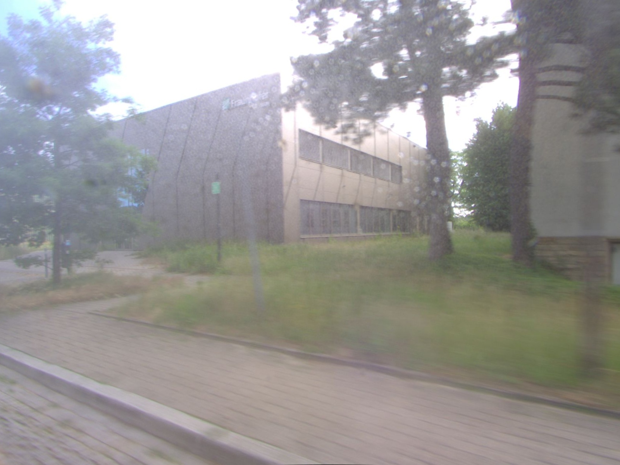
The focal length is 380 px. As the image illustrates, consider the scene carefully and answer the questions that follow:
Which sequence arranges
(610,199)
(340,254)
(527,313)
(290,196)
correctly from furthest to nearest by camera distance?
(290,196)
(340,254)
(610,199)
(527,313)

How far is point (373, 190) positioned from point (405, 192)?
22.9 ft

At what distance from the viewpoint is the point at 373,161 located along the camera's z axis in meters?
31.4

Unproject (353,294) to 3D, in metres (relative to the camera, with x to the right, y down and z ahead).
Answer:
(0.73, 1.00, 6.34)

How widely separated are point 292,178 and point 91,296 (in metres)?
14.7

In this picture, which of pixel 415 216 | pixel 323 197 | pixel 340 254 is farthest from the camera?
pixel 415 216

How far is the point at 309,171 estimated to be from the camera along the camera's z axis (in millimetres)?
23507

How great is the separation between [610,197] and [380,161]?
67.7 feet

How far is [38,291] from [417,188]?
35641 millimetres

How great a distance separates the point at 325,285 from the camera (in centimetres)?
798

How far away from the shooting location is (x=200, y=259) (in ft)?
46.4

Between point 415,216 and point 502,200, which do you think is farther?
point 502,200

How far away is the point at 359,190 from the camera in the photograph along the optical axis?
2884 centimetres

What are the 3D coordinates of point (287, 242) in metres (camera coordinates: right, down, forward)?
(-1.24, 0.55, 21.58)

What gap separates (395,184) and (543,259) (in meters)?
21.3

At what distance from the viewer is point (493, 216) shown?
4349 cm

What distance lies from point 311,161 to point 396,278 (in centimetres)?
1669

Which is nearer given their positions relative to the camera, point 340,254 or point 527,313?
point 527,313

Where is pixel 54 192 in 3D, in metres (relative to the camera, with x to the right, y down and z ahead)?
(-5.42, -0.81, 8.34)

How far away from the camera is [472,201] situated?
45750 millimetres

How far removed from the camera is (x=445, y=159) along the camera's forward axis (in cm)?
1132

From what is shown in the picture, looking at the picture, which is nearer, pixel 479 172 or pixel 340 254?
pixel 340 254

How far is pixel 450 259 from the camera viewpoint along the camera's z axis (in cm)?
1157
